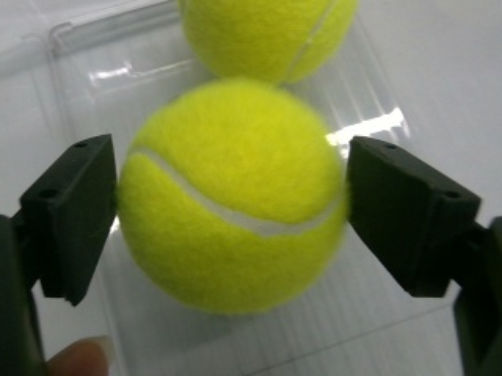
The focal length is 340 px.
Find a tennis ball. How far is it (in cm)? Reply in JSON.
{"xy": [265, 39], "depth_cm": 11.3}
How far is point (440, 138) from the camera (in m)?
0.154
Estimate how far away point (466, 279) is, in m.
0.074
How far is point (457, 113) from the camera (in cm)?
15.7
